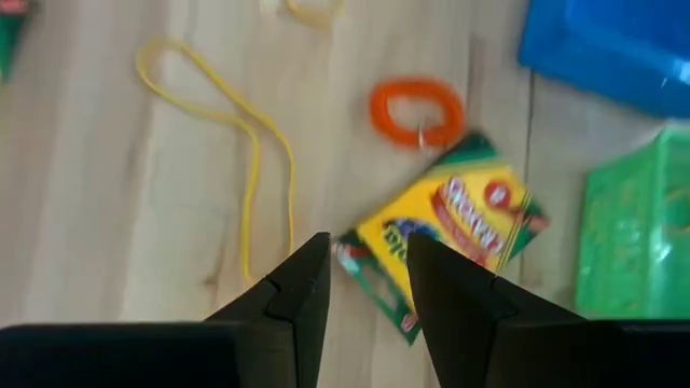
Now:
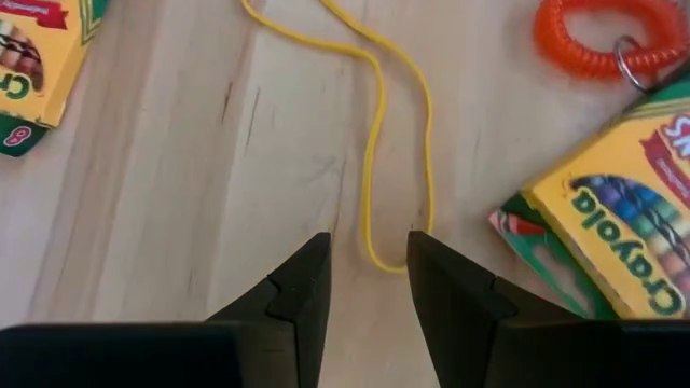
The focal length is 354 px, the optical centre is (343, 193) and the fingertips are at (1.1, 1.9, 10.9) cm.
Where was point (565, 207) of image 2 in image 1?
[379, 240]
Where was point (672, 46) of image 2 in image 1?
[455, 127]
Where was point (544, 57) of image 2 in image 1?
[377, 127]
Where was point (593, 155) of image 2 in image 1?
[399, 203]
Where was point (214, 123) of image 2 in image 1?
[121, 178]
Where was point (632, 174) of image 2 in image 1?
[421, 217]
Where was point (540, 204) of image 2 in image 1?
[364, 237]
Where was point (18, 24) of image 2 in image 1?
out of view
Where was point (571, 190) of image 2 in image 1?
[384, 227]
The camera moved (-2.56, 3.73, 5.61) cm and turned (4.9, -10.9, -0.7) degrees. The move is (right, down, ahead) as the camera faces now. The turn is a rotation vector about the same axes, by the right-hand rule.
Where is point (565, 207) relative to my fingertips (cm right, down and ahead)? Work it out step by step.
Match in image 1: (379, 240)
Lens distortion: small
Without the rotation = (379, 240) rotated by (-4.9, 10.9, 0.7) degrees = (450, 275)
Parallax in x = 450 - 565 = -115 px
Pixels from centre = 450 - 343 = 107 px
Depth = (focal length * move right - pixels from centre * move ahead) / parallax = (354 * (-2.56) - 107 * 5.61) / (-115) = (-906.24 - 600.27) / (-115) = -1506.51 / (-115) = 13.1 cm
Right of the camera = (x - centre x) * depth / focal length = (565 - 343) * 13.1 / 354 = 8.2 cm
Down from the camera = (y - centre y) * depth / focal length = (207 - 193) * 13.1 / 354 = 0.5 cm
Offset = (right, down, depth) - fingertips = (8.2, 0.5, 13.1) - (1.1, 1.9, 10.9) = (7.1, -1.4, 2.2) cm
If I closed now, would that point be between the fingertips? no
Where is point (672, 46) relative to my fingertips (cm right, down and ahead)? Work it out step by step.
Match in image 1: (455, 127)
Lens distortion: small
Without the rotation = (455, 127) rotated by (-4.9, 10.9, 0.7) degrees = (534, 156)
Parallax in x = 534 - 672 = -138 px
Pixels from centre = 534 - 343 = 191 px
Depth = (focal length * move right - pixels from centre * move ahead) / parallax = (354 * (-2.56) - 191 * 5.61) / (-138) = (-906.24 - 1071.51) / (-138) = -1977.75 / (-138) = 14.3 cm
Right of the camera = (x - centre x) * depth / focal length = (672 - 343) * 14.3 / 354 = 13.3 cm
Down from the camera = (y - centre y) * depth / focal length = (46 - 193) * 14.3 / 354 = -5.9 cm
Offset = (right, down, depth) - fingertips = (13.3, -5.9, 14.3) - (1.1, 1.9, 10.9) = (12.2, -7.8, 3.4) cm
If I closed now, would that point be between the fingertips? no
